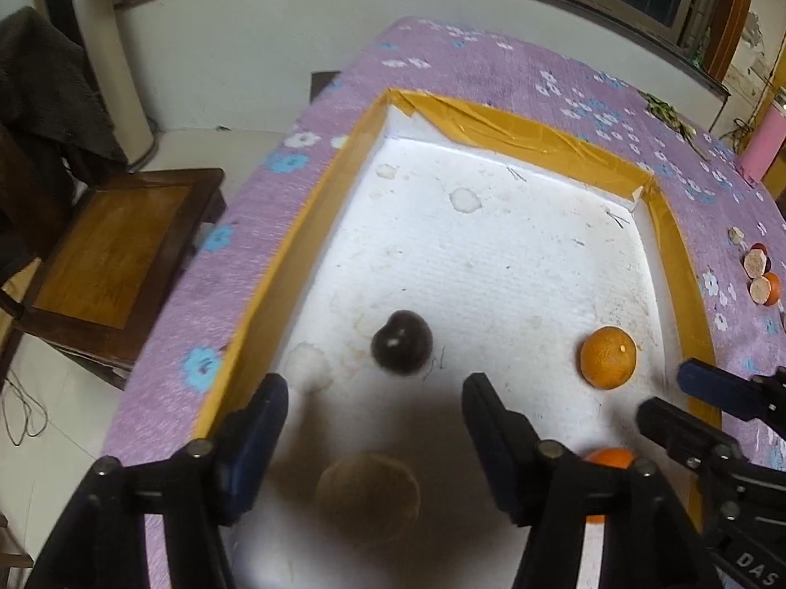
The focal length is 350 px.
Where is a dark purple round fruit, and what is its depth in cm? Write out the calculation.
Location: (402, 341)
Opposite edges: (384, 369), (423, 320)
Apparent size = sqrt((423 - 384)^2 + (369 - 320)^2) = 63 px
True size: about 2.7 cm
Depth = focal length * true size / apparent size = 350 * 2.7 / 63 = 15.0 cm
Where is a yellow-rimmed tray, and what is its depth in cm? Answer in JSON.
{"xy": [492, 132], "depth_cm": 22.7}
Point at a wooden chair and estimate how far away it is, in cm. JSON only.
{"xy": [114, 251], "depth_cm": 51.2}
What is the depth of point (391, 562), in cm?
10.5
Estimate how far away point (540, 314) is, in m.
0.171
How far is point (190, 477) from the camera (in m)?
0.063
